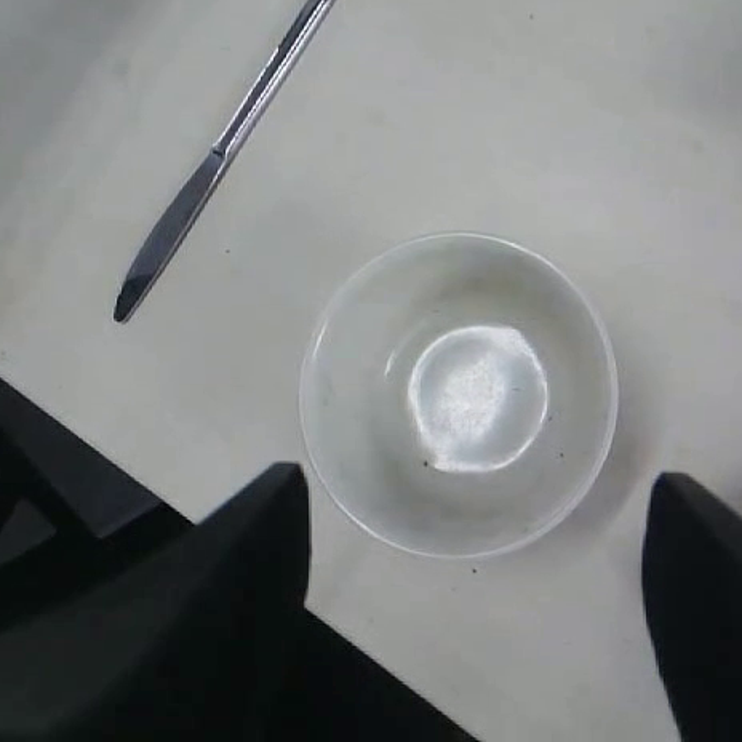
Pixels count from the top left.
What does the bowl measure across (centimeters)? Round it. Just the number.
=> 12
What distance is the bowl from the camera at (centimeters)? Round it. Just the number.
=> 35
